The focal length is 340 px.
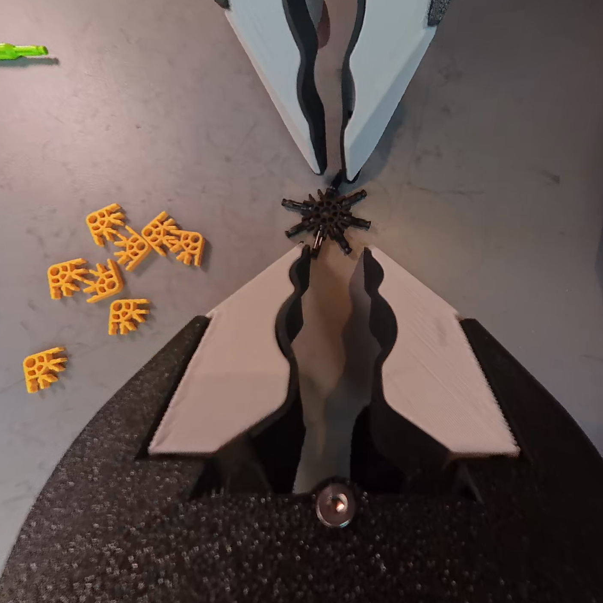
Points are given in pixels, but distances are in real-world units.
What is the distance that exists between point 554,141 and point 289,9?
13.6 cm

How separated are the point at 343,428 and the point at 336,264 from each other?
0.070 meters

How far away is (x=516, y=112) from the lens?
6.04 inches

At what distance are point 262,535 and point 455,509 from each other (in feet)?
0.093

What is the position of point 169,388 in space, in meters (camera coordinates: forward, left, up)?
(0.080, 0.028, -0.018)

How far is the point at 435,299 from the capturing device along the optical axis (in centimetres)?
9.9

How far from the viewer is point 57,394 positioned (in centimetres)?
15.8

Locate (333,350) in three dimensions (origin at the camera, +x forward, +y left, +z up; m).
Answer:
(0.150, -0.015, -0.021)

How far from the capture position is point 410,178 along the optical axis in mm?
155

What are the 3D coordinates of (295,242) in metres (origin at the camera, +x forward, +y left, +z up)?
(0.157, 0.002, 0.028)

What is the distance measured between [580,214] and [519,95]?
0.066m

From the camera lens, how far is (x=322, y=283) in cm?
15.3

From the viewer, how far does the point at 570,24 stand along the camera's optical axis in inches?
6.11

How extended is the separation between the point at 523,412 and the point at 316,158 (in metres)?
0.119

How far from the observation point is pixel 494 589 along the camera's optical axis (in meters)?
0.043

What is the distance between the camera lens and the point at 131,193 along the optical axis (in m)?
0.165

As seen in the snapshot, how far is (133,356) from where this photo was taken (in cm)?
15.7

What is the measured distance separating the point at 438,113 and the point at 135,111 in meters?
0.145
